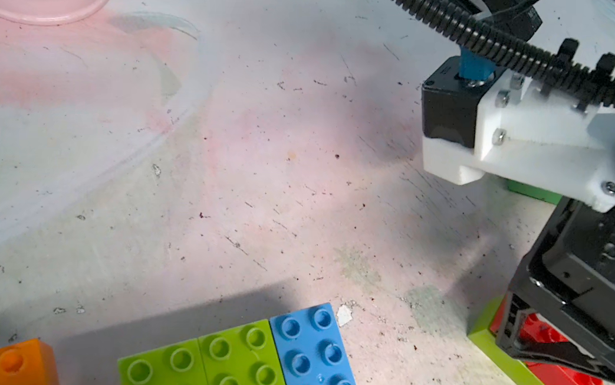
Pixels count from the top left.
Estimate the camera's range to pixel <124, 152>.
(1) 9.6 inches (2) 22.2 inches (3) 14.6 inches (4) 6.3 inches
Answer:
1
What is the depth separation between pixel <454, 80> and pixel <111, 43>, the farther of the two?
(1) 2.3 inches (2) 3.5 inches
Answer:
2
Find the distance between pixel <549, 296> and the camera.
(1) 22.2 inches (2) 11.7 inches (3) 6.2 inches (4) 42.0 inches
Answer:
3
What distance separates pixel <69, 139> from the camera?
(1) 19.6 inches (2) 9.4 inches
Answer:
2
Distance of pixel <405, 360> relative to pixel <124, 152>?
(1) 18.6 inches (2) 7.9 inches (3) 12.2 inches (4) 5.2 inches
Answer:
2
